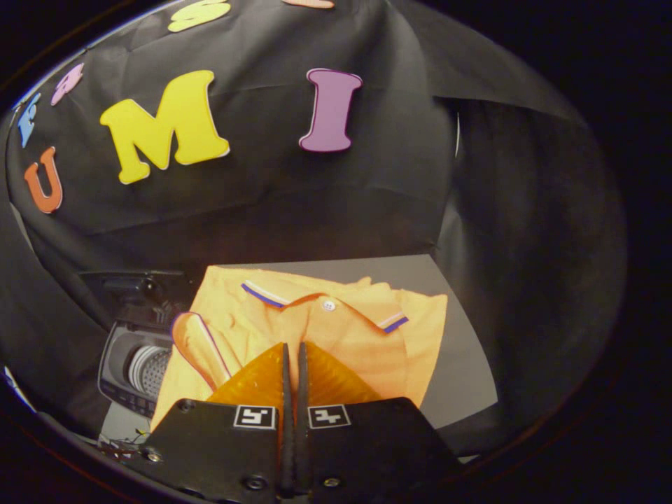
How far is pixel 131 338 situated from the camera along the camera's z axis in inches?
15.06

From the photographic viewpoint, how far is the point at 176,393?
14.2 cm

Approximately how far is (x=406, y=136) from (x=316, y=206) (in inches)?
14.31

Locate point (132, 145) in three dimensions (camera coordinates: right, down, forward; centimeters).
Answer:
(-52.1, -34.1, 34.1)

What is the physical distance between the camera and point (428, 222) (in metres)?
0.66

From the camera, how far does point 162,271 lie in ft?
1.04

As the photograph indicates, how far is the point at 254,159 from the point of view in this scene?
1.726ft

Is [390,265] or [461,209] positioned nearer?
[390,265]

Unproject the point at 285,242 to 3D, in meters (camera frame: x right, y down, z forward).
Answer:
(-0.164, -0.036, 0.730)

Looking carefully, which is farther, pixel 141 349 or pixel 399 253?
pixel 399 253

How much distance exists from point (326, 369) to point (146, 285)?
421mm

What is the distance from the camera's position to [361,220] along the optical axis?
711 mm

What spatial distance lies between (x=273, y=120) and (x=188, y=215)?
1.366 feet

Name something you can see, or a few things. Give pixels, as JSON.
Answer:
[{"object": "small washing machine", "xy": [120, 371]}, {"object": "ribbed drum", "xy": [147, 367]}, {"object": "grey table", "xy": [459, 371]}, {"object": "orange polo shirt", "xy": [333, 329]}]

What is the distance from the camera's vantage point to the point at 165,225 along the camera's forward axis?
57.7 centimetres

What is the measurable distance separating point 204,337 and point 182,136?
0.54 m

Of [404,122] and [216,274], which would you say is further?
[404,122]

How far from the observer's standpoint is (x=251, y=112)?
0.43m
